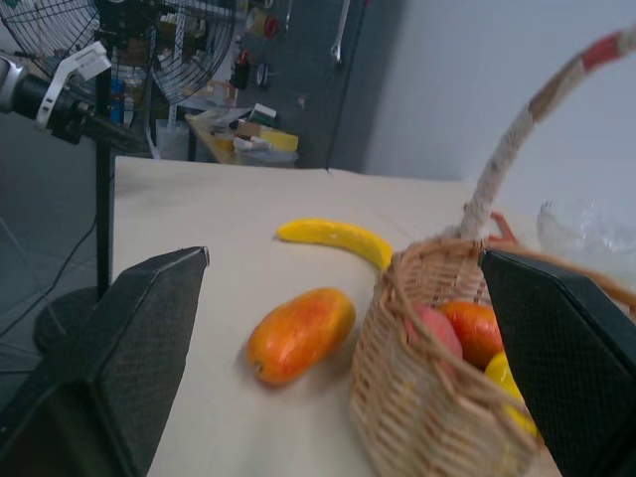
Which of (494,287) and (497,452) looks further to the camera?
(497,452)

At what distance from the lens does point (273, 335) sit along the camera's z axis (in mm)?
259

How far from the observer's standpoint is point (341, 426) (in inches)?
10.05

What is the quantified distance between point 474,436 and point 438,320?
0.11 meters

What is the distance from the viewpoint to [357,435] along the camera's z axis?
251 millimetres

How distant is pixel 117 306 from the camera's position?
0.206 feet

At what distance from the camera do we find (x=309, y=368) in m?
0.29

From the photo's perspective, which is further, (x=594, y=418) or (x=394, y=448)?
(x=394, y=448)

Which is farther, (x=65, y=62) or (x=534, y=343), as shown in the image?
(x=65, y=62)

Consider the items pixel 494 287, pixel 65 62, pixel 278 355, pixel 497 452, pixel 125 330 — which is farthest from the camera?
pixel 65 62

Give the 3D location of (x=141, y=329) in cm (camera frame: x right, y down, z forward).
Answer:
(-2.8, 1.5, 6.4)

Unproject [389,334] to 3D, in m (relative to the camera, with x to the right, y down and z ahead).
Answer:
(0.041, 0.052, 0.211)

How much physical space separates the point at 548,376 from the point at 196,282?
75 mm

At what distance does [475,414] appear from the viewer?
16.7 cm

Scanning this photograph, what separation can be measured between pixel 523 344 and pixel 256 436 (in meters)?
0.20

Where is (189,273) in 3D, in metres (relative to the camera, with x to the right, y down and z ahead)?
(-0.028, 0.008, 0.087)

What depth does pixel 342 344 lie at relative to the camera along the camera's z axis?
0.29 metres

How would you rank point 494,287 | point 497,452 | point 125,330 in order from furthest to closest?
1. point 497,452
2. point 494,287
3. point 125,330

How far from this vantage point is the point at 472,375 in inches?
6.63

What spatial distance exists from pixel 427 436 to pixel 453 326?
12.7 centimetres

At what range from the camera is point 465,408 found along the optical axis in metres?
0.17

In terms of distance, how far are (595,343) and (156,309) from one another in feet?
0.24

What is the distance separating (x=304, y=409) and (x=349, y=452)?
0.130ft
